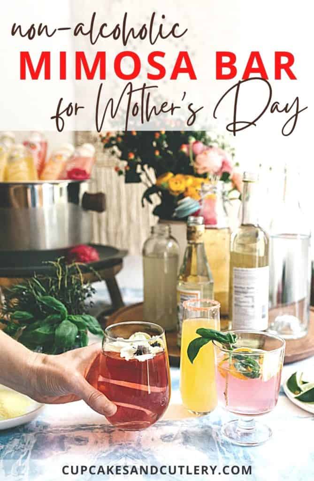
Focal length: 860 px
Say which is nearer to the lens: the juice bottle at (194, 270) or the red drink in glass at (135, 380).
The red drink in glass.
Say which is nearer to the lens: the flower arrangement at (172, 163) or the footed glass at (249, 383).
The footed glass.
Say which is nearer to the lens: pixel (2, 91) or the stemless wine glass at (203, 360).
The stemless wine glass at (203, 360).
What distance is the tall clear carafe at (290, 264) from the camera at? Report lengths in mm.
About 1383 millimetres.
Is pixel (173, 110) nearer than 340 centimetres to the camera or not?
Yep.
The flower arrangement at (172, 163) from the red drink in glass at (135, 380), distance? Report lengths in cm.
About 57.1 centimetres.
